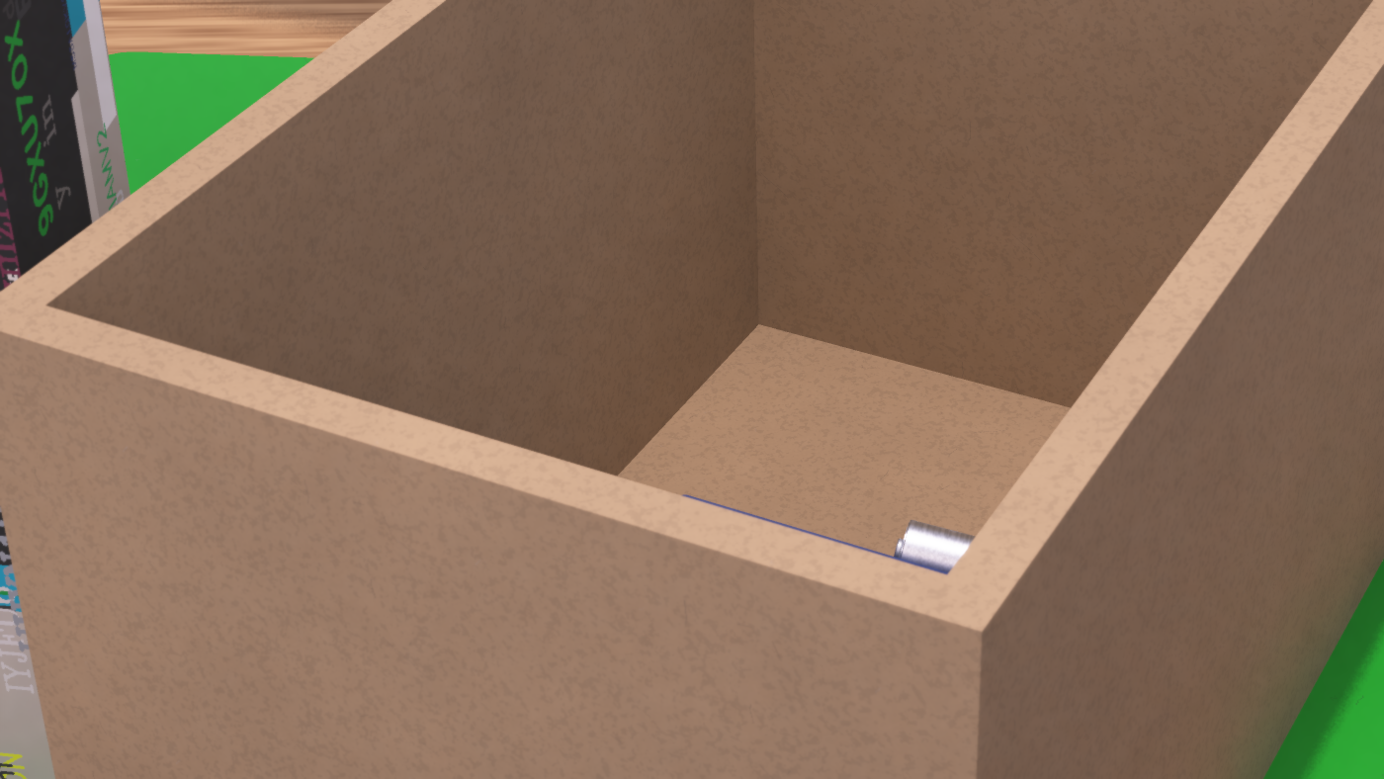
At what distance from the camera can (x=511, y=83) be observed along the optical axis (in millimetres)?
654

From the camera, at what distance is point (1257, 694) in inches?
24.78

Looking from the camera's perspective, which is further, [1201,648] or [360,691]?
[1201,648]

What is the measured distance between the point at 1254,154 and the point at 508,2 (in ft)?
0.637

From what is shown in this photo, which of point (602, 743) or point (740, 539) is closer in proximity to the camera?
point (740, 539)

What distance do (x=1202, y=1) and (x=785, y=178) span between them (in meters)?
0.138

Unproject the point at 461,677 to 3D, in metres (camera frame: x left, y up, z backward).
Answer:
(0.040, -0.051, -0.502)

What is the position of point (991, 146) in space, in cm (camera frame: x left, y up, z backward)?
(-7.8, 6.3, -74.6)

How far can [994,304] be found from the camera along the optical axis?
30.41 inches

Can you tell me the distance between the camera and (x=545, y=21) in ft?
2.168

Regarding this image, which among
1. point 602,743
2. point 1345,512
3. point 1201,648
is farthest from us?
point 1345,512

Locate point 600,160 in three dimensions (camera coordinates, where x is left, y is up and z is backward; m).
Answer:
(0.022, 0.056, -0.703)

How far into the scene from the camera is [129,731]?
22.01 inches

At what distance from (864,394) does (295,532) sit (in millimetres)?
306

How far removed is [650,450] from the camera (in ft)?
2.516

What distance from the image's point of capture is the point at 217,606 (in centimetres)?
52.5

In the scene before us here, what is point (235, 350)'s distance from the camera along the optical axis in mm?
581

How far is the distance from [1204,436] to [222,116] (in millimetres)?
484

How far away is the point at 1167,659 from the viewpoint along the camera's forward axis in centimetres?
54.8

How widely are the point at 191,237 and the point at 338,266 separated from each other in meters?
0.056

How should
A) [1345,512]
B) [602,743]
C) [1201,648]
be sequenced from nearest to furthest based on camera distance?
[602,743]
[1201,648]
[1345,512]

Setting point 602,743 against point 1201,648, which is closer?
point 602,743

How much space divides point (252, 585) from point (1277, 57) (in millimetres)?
305
